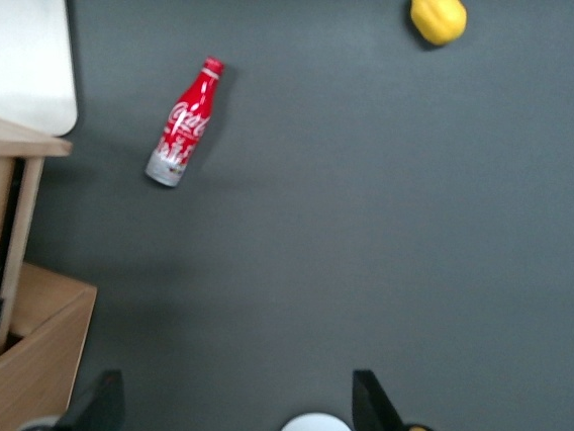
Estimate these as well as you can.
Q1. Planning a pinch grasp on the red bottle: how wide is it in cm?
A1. about 5.3 centimetres

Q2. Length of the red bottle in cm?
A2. about 19.4 centimetres

